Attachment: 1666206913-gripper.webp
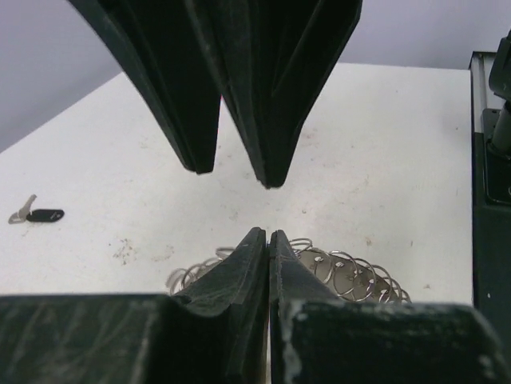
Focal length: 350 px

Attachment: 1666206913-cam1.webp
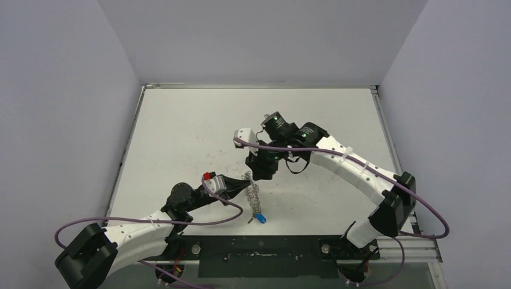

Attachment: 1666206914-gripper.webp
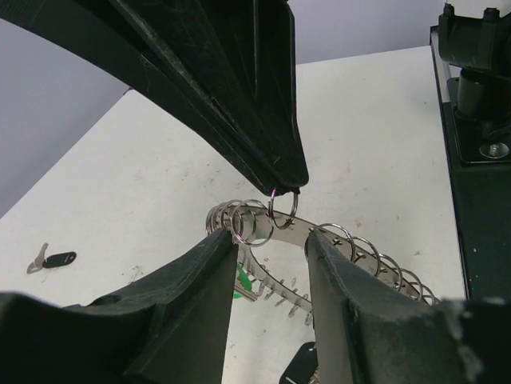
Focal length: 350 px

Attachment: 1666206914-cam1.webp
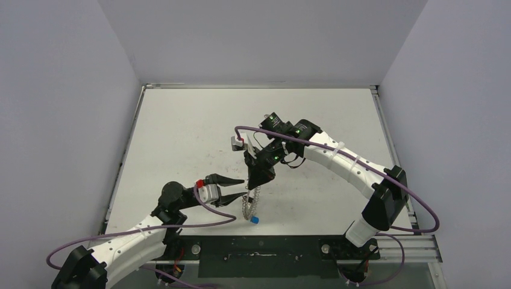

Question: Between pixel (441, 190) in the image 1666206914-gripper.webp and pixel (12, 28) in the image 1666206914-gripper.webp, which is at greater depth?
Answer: pixel (12, 28) in the image 1666206914-gripper.webp

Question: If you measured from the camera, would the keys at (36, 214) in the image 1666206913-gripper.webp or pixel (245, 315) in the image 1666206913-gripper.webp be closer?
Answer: pixel (245, 315) in the image 1666206913-gripper.webp

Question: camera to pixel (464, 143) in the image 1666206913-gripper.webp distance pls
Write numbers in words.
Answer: forty-four centimetres

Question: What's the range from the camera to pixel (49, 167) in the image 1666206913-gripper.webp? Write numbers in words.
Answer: fifty-four centimetres

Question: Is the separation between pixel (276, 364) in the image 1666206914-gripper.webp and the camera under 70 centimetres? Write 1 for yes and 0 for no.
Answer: 1

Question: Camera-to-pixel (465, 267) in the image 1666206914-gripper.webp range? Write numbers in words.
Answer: thirty centimetres

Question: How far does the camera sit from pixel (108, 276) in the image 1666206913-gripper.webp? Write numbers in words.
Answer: thirty-seven centimetres

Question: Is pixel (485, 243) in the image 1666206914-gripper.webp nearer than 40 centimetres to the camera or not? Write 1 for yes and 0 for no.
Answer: 1

